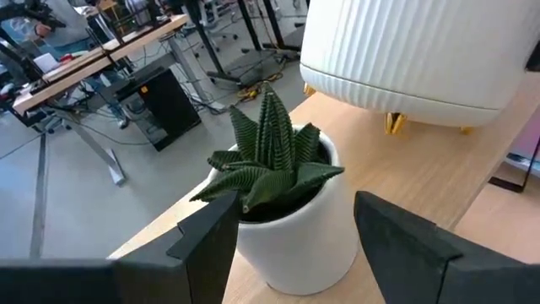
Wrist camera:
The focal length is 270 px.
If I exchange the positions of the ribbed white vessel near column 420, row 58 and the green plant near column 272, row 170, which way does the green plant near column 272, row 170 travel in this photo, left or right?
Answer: right
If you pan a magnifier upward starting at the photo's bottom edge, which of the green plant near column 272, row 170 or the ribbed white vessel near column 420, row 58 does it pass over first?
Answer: the green plant
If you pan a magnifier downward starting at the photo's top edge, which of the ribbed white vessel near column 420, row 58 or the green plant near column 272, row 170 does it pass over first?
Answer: the ribbed white vessel
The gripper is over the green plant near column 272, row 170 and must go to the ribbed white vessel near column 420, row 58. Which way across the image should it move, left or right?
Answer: right
